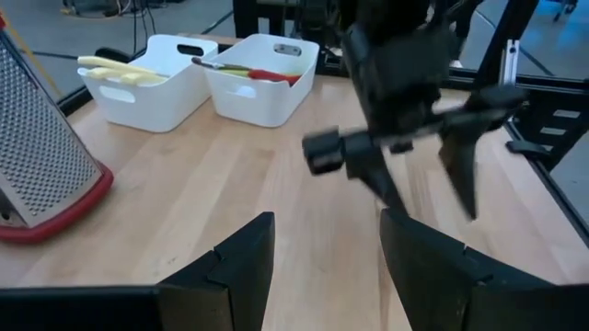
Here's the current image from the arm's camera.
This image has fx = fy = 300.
How much left-right adjustment before the fingers are lined up with the grater at (56, 182)?
0.245m left
How much more forward travel do the fingers need to be level with the grater at (56, 182)?
About 0.168m
